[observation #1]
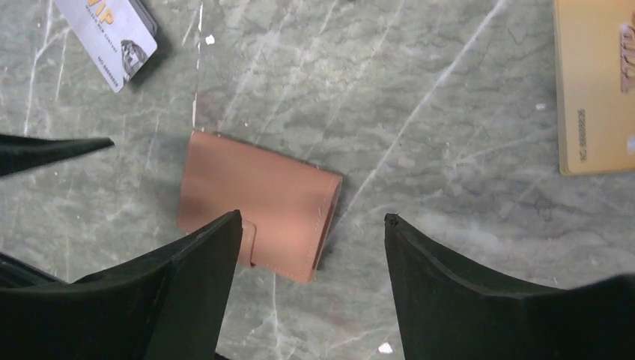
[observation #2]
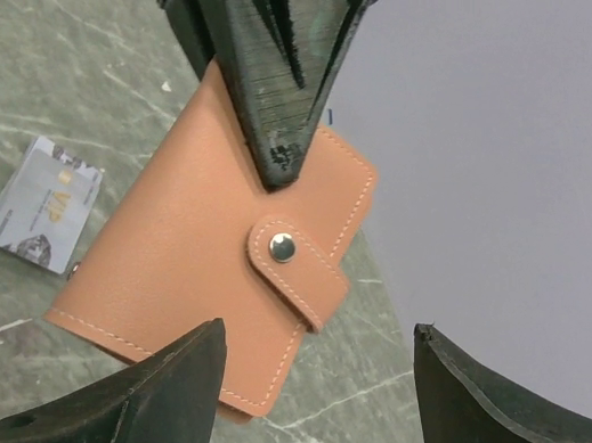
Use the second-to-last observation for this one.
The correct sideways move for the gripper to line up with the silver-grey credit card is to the left.
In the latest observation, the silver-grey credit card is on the left.
